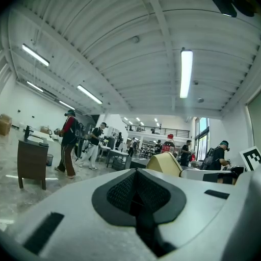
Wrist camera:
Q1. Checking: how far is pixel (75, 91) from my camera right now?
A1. 291 cm.

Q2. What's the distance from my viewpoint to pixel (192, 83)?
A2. 146 cm.

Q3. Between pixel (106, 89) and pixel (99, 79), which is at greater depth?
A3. Pixel (106, 89).

